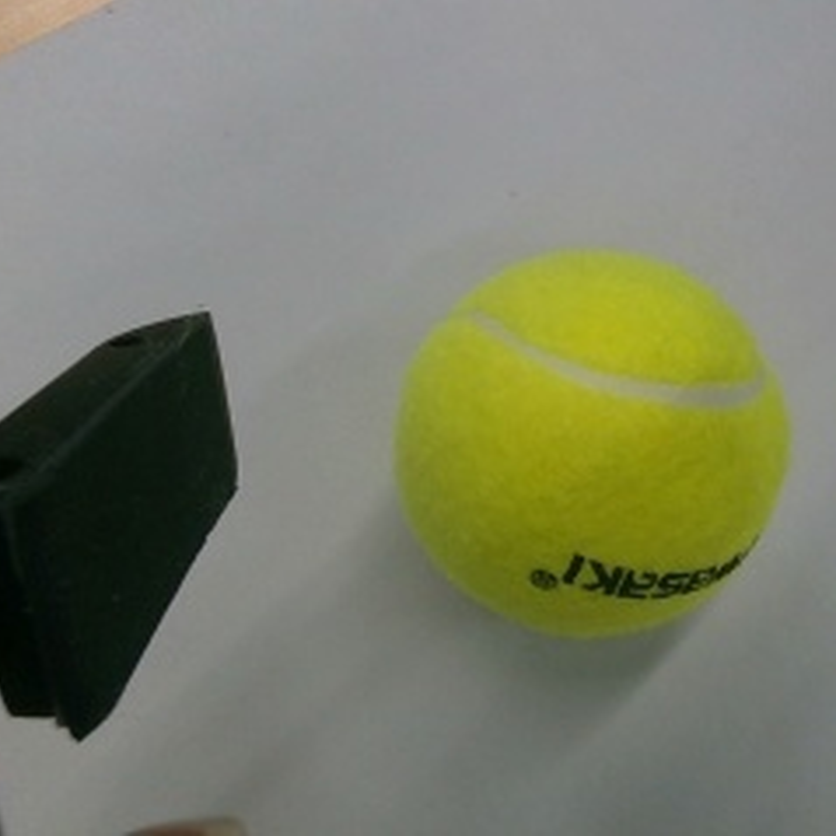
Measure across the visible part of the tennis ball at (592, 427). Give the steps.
Physical size ≈ 6.0 cm
Opposite edges: (592, 253), (592, 634)
Apparent size = 634 - 253 = 381 px
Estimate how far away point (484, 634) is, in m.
0.153
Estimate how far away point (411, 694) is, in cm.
14.8
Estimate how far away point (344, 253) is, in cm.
17.8
